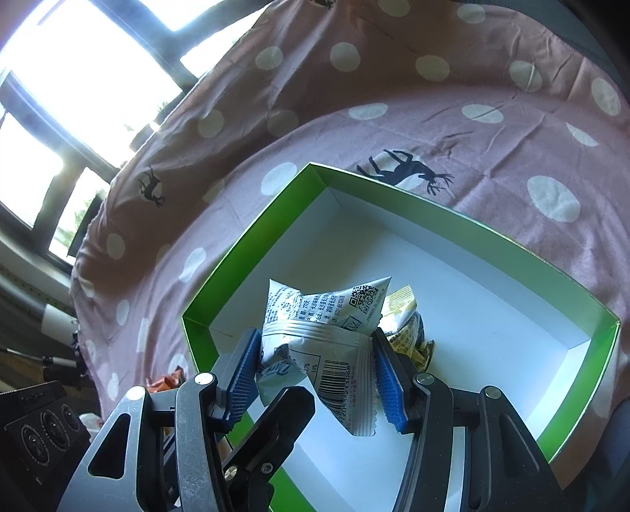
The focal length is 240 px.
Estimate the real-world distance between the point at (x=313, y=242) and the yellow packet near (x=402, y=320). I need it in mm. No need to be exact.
approx 155 millimeters
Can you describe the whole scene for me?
A black gripper is holding a white packet above an open box with a white interior and a green rim, and a yellowish packet sits behind it. The box rests on a pink cloth with pale dots and dark animal figures. Bright windows are visible at the upper left.
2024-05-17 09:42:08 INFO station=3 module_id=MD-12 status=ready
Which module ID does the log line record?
The module ID recorded is MD-12.
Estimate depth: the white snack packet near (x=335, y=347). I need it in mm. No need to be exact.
92 millimeters from the camera.
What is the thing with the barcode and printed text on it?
It is a small, sealed white packet.
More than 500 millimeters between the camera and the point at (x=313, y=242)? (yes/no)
No
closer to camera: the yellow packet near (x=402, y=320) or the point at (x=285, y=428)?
The point at (x=285, y=428) is nearer the lens.
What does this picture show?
A robotic gripper with blue pads holds a small white packet over a green-rimmed white box resting on a pink polka-dot cloth.
